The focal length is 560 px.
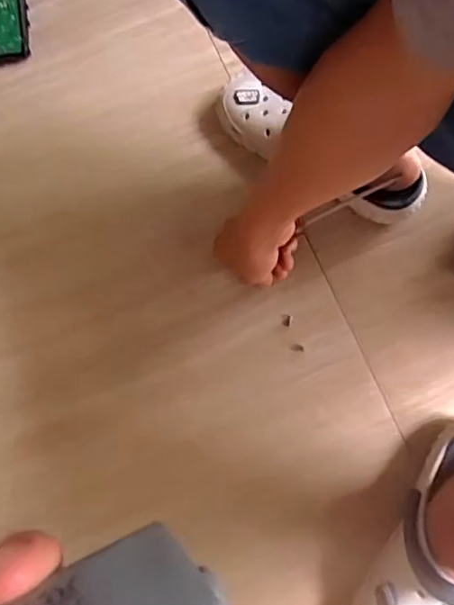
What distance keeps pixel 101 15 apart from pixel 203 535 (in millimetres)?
673

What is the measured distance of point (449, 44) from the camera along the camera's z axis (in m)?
0.25

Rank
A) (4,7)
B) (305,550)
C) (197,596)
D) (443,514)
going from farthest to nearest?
(4,7) → (305,550) → (443,514) → (197,596)

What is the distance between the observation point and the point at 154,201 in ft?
2.34

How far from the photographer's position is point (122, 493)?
2.096 feet

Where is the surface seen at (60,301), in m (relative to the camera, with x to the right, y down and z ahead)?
(-0.203, -0.006, 0.705)

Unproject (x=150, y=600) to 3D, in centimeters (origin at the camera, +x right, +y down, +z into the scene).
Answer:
(-1.4, 5.5, 11.6)

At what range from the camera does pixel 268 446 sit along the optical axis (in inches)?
25.79

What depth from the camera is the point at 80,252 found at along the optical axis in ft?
2.35

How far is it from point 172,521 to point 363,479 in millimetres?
210

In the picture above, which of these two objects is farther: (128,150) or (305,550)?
(128,150)

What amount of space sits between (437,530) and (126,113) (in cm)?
59.7

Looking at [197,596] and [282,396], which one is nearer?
[197,596]

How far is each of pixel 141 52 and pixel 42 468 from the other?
0.54 m

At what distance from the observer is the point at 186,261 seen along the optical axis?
0.70 m

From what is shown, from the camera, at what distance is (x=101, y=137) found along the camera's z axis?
0.73m

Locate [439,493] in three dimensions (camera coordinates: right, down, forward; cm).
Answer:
(20.5, 18.0, 56.2)

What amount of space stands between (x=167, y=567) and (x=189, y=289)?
578 millimetres

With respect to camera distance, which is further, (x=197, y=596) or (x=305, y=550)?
(x=305, y=550)

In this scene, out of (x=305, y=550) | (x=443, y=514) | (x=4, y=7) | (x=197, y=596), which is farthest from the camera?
(x=4, y=7)

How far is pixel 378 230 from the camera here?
0.67 metres

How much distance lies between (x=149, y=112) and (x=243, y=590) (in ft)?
1.87

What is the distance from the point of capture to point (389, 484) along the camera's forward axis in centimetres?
63.9
